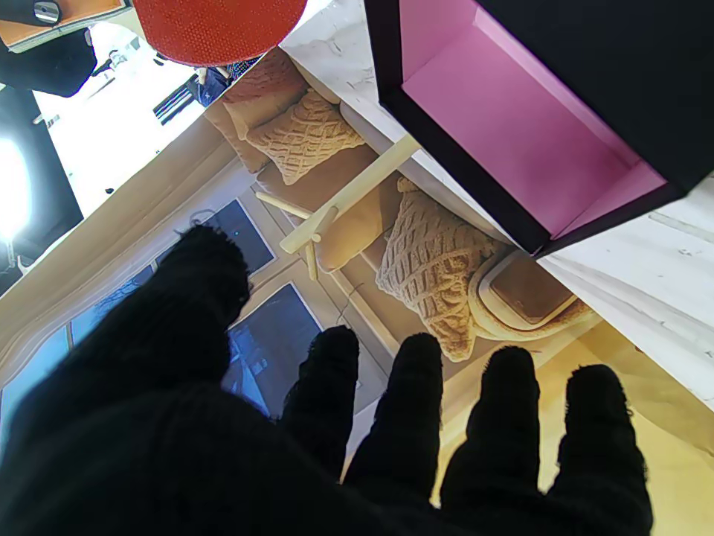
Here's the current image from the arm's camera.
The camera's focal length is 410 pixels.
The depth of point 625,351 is 0.46 m.
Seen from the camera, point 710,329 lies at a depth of 0.26 m.
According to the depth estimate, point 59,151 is 3.98 m from the camera.
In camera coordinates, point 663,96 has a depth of 0.10 m.
